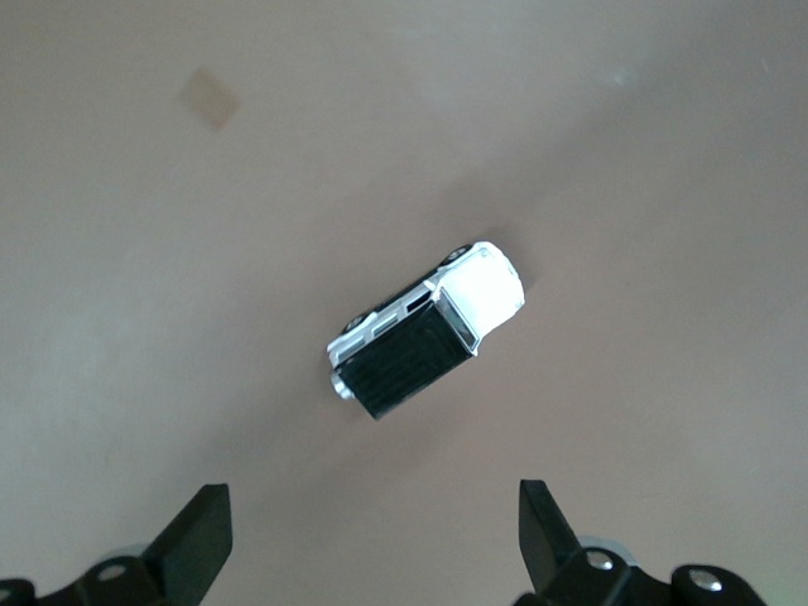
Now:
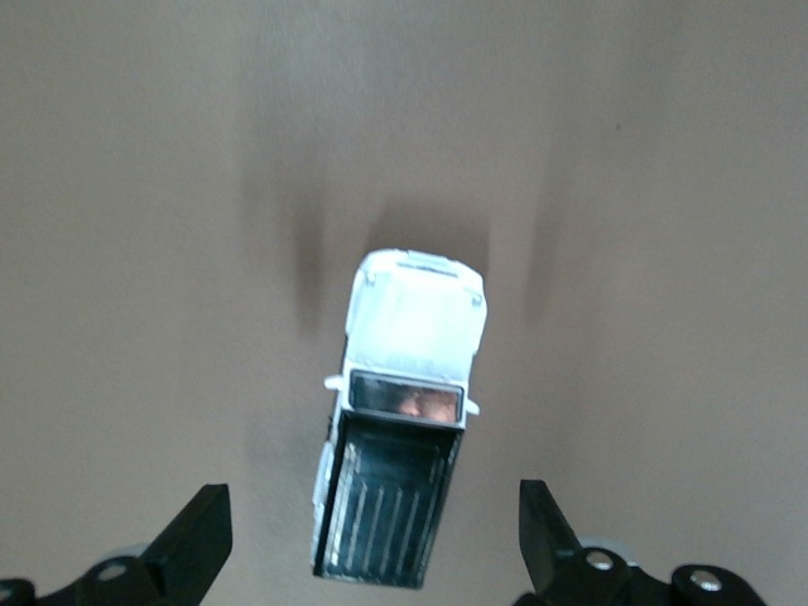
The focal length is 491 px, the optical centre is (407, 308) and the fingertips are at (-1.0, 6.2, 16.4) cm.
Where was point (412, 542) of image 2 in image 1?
[396, 391]
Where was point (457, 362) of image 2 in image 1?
[482, 327]
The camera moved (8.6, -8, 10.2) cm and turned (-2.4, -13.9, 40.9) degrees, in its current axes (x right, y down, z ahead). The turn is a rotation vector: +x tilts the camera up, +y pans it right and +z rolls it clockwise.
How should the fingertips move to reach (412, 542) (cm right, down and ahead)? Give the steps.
Match in image 1: (396, 391)
Lens distortion: small
With the camera's turn undone = (396, 391) rotated by (2.4, 13.9, -40.9) degrees = (559, 319)
Parallax in y = 319 - 542 = -223 px
Pixels from centre = 319 - 308 = 11 px
Depth = (focal length * move down - pixels from centre * move ahead) / parallax = (491 * (-8) - 11 * 10.2) / (-223) = (-3928 - 112.2) / (-223) = -4040.2 / (-223) = 18.1 cm
Right of the camera = (x - centre x) * depth / focal length = (412 - 407) * 18.1 / 491 = 0.2 cm
Down from the camera = (y - centre y) * depth / focal length = (542 - 308) * 18.1 / 491 = 8.6 cm
Offset = (right, down, depth) - fingertips = (0.2, 8.6, 18.1) - (-1.0, 6.2, 16.4) = (1.2, 2.4, 1.7) cm
Between the fingers? no
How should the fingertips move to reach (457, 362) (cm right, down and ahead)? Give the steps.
Match in image 1: (482, 327)
Lens distortion: small
With the camera's turn undone = (482, 327) rotated by (2.4, 13.9, -40.9) degrees = (587, 208)
Parallax in y = 208 - 362 = -154 px
Pixels from centre = 208 - 308 = -100 px
Depth = (focal length * move down - pixels from centre * move ahead) / parallax = (491 * (-8) - (-100) * 10.2) / (-154) = (-3928 - (-1020)) / (-154) = -2908 / (-154) = 18.9 cm
Right of the camera = (x - centre x) * depth / focal length = (457 - 407) * 18.9 / 491 = 1.9 cm
Down from the camera = (y - centre y) * depth / focal length = (362 - 308) * 18.9 / 491 = 2.1 cm
Offset = (right, down, depth) - fingertips = (1.9, 2.1, 18.9) - (-1.0, 6.2, 16.4) = (2.9, -4.1, 2.5) cm
Between the fingers? no
